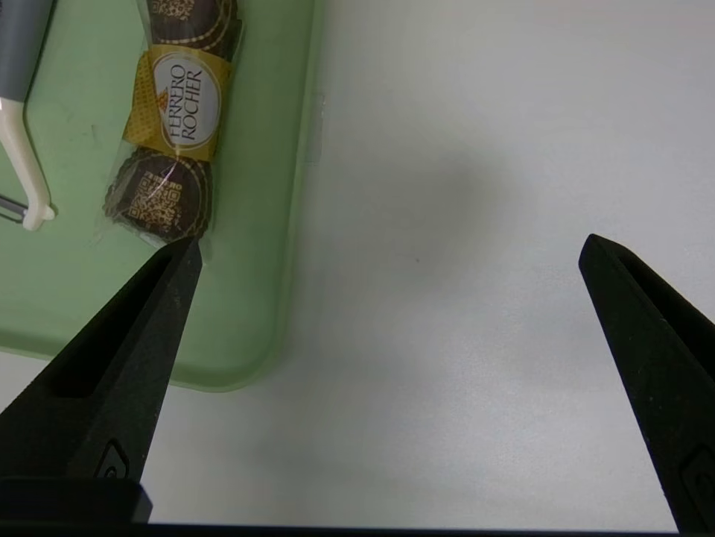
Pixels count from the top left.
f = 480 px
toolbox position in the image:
toolbox not visible
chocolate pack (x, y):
(176, 126)
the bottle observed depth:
bottle not visible
